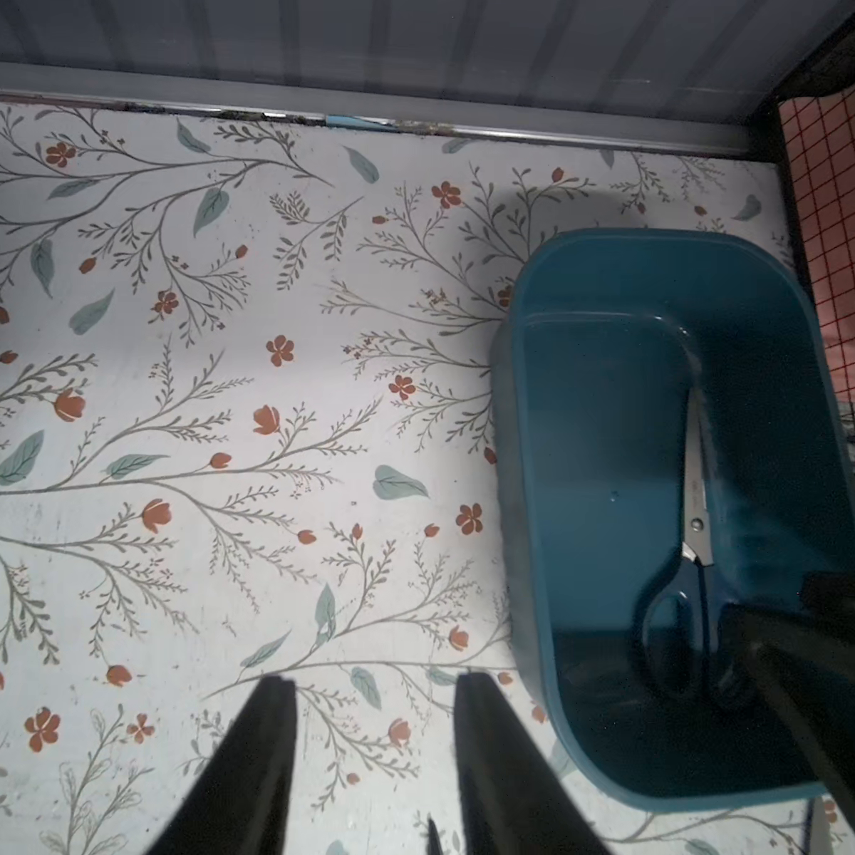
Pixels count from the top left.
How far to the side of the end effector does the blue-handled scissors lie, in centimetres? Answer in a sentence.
My estimate is 18.4 centimetres right.

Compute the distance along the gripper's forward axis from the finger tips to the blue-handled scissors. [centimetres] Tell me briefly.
13.7 centimetres forward.

